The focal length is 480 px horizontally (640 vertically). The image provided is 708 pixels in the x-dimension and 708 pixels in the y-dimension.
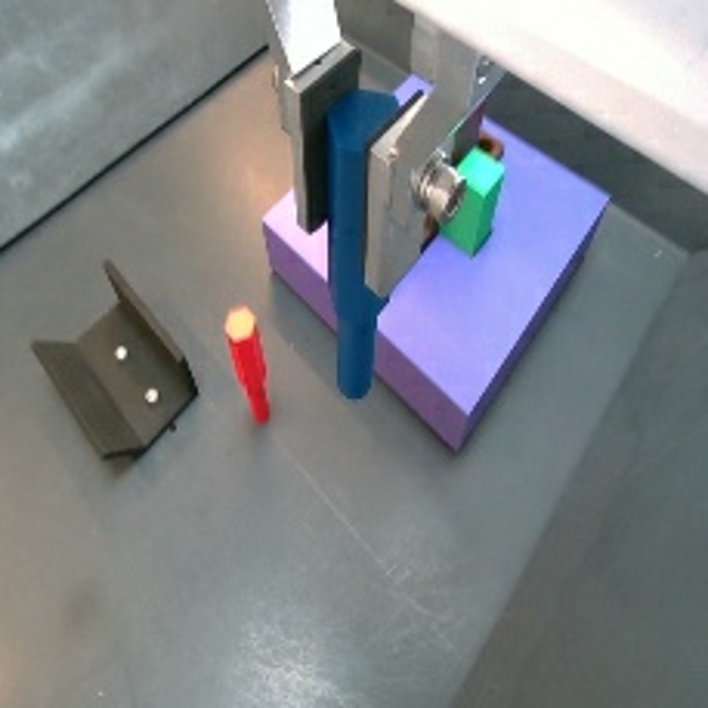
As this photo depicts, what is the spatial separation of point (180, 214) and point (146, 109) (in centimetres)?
13.4

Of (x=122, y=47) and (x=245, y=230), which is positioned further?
(x=122, y=47)

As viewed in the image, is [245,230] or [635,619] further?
[245,230]

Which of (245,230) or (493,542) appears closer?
(493,542)

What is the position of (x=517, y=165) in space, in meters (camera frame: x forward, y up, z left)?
(0.473, 0.138, -0.159)

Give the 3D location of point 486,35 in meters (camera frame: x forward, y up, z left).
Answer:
(0.071, 0.035, -0.020)

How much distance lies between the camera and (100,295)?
0.476 meters

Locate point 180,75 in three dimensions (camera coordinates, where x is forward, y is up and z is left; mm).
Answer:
(592, 266, 220)

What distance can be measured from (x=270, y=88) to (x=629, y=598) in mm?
563

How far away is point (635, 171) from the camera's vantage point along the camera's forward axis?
1.639ft

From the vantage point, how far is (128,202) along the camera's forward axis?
53.2 cm

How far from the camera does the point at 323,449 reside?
407 mm

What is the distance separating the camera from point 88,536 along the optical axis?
1.225ft

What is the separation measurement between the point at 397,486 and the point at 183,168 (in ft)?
1.239

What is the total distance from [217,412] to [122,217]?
0.757ft

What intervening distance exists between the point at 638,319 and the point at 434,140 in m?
0.436

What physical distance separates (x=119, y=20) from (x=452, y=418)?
0.521 metres

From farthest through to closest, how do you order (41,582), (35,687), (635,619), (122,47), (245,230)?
1. (122,47)
2. (245,230)
3. (41,582)
4. (35,687)
5. (635,619)

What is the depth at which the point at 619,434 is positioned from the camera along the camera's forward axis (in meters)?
0.389

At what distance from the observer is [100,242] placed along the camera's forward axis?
1.661ft

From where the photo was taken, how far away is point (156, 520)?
380 mm

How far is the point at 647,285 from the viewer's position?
481 millimetres

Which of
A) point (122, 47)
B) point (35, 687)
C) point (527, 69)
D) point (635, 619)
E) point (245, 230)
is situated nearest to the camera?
point (527, 69)
